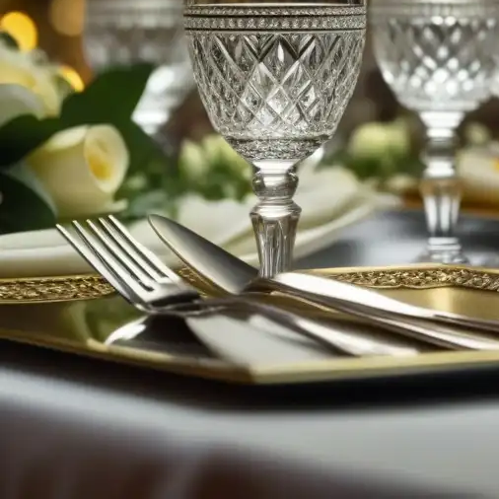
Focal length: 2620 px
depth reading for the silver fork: 83.8 cm
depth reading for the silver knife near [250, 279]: 89.4 cm
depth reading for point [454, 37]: 109.6 cm
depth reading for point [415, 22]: 110.1 cm
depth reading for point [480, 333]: 82.3 cm
